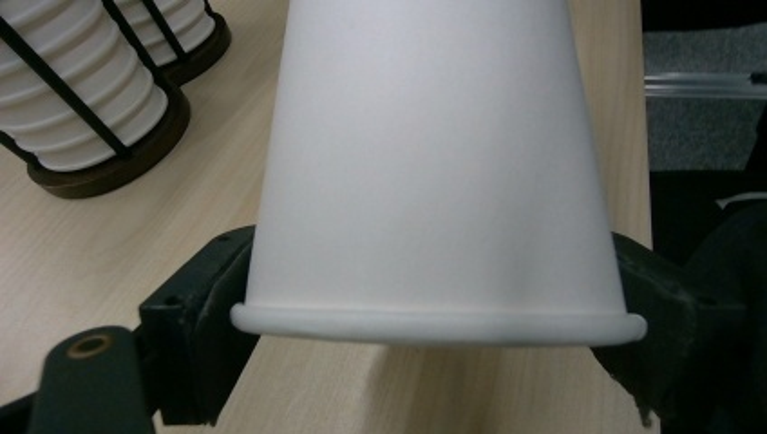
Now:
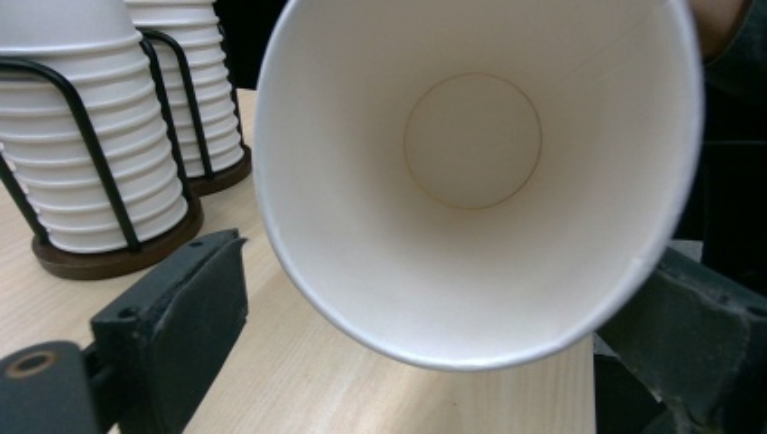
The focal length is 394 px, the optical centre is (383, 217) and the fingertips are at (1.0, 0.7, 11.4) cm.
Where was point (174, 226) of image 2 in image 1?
[158, 123]
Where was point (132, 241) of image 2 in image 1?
[119, 148]
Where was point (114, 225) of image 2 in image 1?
[93, 134]
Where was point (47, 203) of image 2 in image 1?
[15, 124]
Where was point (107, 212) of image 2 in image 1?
[79, 121]
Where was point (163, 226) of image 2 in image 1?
[146, 125]
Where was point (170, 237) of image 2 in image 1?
[158, 135]
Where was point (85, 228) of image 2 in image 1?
[67, 143]
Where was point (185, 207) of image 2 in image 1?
[164, 99]
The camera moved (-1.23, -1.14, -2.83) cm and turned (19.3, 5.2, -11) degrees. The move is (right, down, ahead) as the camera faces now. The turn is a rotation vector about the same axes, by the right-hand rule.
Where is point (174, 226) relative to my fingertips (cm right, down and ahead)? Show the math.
In image 1: (158, 123)
Lens distortion: small
Without the rotation = (158, 123) rotated by (-19.3, -5.2, 11) degrees = (129, 210)
Shift in x = 129 - 174 = -45 px
Pixels from centre = 129 - 383 = -254 px
Depth = (focal length * move right - pixels from centre * move ahead) / shift = (394 * (-1.23) - (-254) * (-2.83)) / (-45) = (-484.62 - 718.82) / (-45) = -1203.44 / (-45) = 26.7 cm
Right of the camera = (x - centre x) * depth / focal length = (174 - 383) * 26.7 / 394 = -14.2 cm
Down from the camera = (y - centre y) * depth / focal length = (226 - 217) * 26.7 / 394 = 0.6 cm
From the fingertips = (right, down, depth) - fingertips = (-14.2, 0.6, 26.7) - (1.0, 0.7, 11.4) = (-15.2, -0.1, 15.3) cm
Between the fingers? no
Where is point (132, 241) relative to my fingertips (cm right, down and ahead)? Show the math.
In image 1: (119, 148)
Lens distortion: small
Without the rotation = (119, 148) rotated by (-19.3, -5.2, 11) degrees = (77, 226)
Shift in x = 77 - 132 = -55 px
Pixels from centre = 77 - 383 = -306 px
Depth = (focal length * move right - pixels from centre * move ahead) / shift = (394 * (-1.23) - (-306) * (-2.83)) / (-55) = (-484.62 - 865.98) / (-55) = -1350.6 / (-55) = 24.6 cm
Right of the camera = (x - centre x) * depth / focal length = (132 - 383) * 24.6 / 394 = -15.7 cm
Down from the camera = (y - centre y) * depth / focal length = (241 - 217) * 24.6 / 394 = 1.5 cm
From the fingertips = (right, down, depth) - fingertips = (-15.7, 1.5, 24.6) - (1.0, 0.7, 11.4) = (-16.7, 0.8, 13.2) cm
Between the fingers? no
